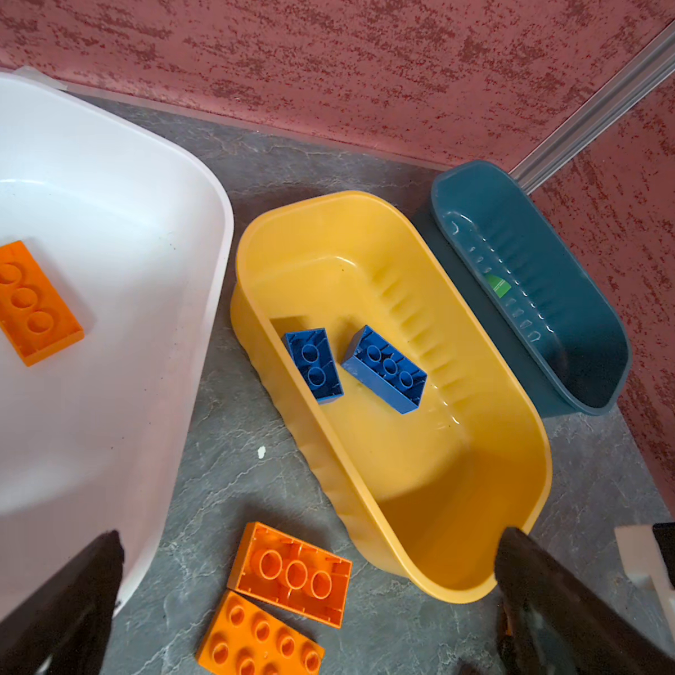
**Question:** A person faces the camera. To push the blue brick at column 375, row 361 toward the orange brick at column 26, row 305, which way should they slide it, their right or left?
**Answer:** Right.

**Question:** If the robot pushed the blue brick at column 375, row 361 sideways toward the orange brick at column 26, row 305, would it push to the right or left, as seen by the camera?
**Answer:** Left.

